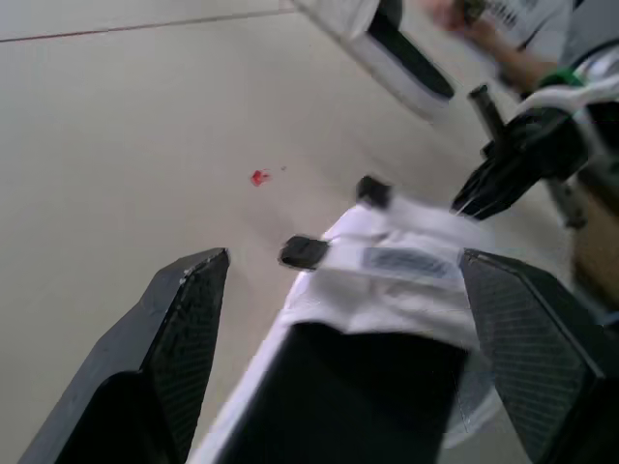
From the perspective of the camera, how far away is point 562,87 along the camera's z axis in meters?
0.25

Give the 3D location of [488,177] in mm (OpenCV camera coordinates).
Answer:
(119, -37, 252)

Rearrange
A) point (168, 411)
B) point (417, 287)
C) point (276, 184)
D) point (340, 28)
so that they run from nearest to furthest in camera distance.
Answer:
point (168, 411)
point (417, 287)
point (276, 184)
point (340, 28)

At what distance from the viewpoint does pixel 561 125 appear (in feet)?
0.77

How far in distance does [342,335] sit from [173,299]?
10.7 centimetres

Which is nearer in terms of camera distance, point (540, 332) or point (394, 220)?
point (540, 332)

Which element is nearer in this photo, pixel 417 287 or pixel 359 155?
pixel 417 287

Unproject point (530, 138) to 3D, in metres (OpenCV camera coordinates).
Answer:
(0.141, -0.061, 0.241)

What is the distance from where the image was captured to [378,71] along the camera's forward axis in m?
0.39

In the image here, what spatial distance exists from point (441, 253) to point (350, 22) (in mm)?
324

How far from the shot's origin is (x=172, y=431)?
0.214 ft

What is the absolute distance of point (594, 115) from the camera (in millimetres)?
229

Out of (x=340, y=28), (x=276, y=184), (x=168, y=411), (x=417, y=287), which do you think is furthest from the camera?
(x=340, y=28)

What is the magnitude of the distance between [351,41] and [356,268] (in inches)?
12.43

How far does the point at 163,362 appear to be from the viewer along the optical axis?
2.47 inches

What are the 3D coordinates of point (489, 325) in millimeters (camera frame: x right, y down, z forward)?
(40, 21, 84)

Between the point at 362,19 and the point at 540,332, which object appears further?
the point at 362,19

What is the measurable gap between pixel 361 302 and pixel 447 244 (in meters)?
0.04

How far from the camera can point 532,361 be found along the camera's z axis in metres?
0.07

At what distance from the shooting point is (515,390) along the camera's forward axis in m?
0.07

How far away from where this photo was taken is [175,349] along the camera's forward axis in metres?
0.07

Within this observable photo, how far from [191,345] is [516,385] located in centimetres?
6.3
